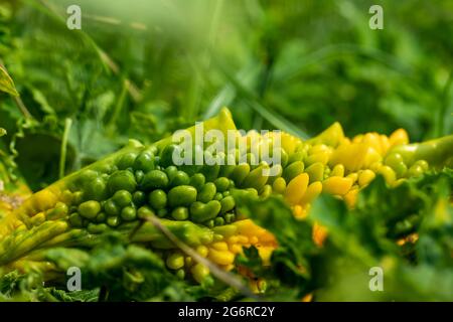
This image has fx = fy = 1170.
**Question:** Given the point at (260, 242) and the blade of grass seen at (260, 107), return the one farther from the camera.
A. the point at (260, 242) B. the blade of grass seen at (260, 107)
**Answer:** B.

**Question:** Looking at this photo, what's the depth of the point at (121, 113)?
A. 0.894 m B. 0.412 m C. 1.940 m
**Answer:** B.

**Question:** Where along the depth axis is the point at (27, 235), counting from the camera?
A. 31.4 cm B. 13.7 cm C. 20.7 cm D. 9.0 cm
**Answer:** A.

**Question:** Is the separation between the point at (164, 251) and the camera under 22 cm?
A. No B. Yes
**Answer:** A.

